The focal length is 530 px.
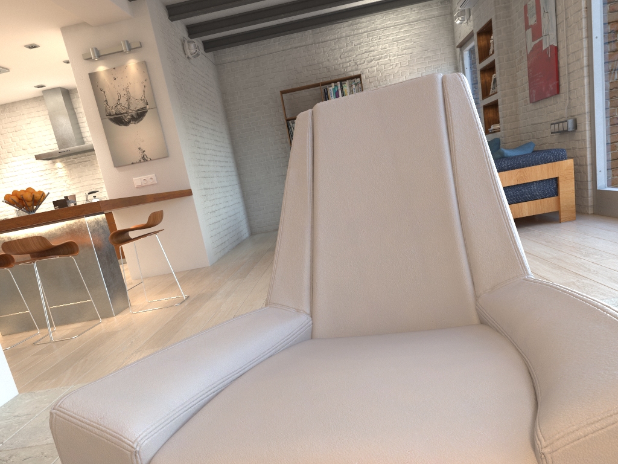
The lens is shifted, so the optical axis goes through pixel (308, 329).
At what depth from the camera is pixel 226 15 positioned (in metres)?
7.06

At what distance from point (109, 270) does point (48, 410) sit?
2209mm

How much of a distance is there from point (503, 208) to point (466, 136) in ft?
0.66

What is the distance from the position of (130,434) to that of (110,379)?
0.60ft

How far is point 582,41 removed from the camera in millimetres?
4464

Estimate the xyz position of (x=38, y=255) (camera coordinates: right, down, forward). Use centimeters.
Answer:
(-211, -58, 411)

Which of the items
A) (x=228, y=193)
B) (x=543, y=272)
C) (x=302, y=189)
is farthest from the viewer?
(x=228, y=193)

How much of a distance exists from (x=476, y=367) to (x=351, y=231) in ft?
1.79

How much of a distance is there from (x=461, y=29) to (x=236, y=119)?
12.6ft

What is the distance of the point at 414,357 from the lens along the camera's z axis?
105 cm

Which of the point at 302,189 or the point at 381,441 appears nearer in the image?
the point at 381,441

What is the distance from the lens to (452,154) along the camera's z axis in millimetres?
1260

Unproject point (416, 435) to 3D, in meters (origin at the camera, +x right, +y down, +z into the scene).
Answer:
(0.16, 0.15, 0.77)

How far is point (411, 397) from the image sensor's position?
2.88 ft

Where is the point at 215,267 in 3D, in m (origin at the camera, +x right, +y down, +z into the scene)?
(-1.09, -0.74, 6.16)

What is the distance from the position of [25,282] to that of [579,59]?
508 centimetres

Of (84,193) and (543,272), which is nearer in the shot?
(543,272)

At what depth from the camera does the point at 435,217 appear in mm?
1268

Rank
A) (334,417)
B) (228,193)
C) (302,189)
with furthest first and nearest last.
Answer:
(228,193), (302,189), (334,417)

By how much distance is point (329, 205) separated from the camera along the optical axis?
4.49 ft

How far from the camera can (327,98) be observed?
28.0 feet

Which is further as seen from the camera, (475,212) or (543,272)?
(543,272)

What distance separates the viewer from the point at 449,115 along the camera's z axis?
127 centimetres
